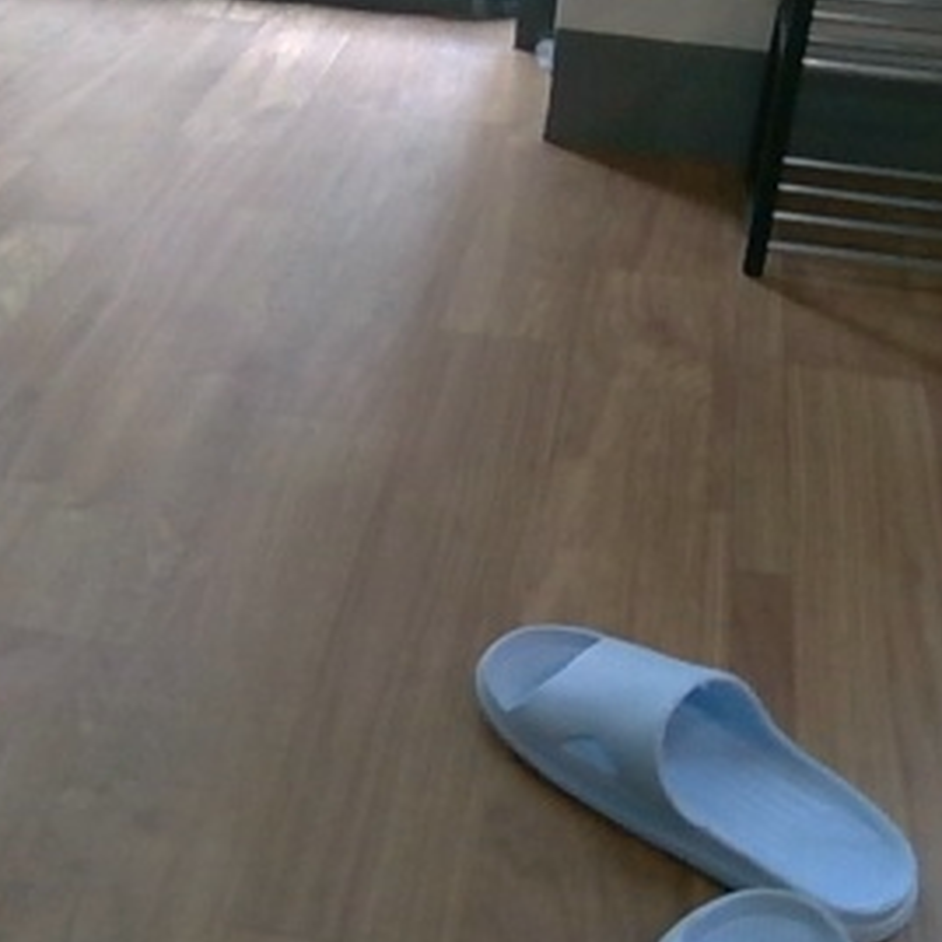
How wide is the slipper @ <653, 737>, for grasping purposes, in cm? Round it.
That'd be about 9 cm.

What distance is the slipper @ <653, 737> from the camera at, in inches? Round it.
Depth: 27 in.

